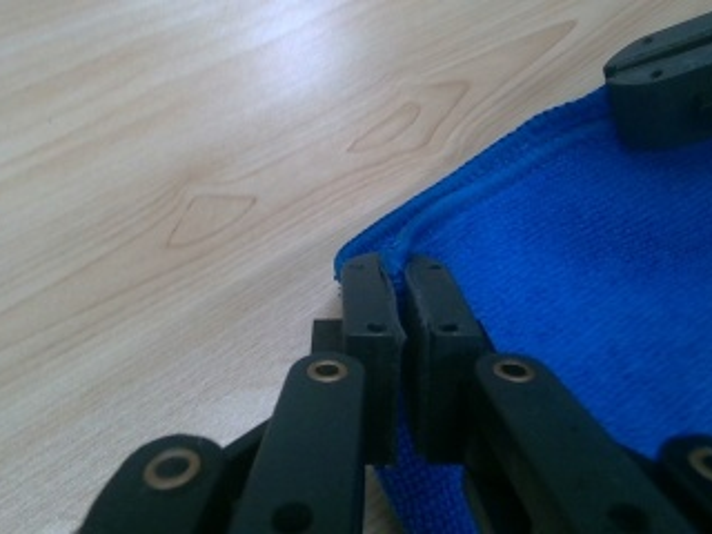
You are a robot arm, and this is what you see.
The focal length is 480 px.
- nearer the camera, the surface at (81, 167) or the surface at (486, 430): the surface at (486, 430)
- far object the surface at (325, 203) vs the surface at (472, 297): the surface at (325, 203)
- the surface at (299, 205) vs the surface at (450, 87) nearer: the surface at (299, 205)
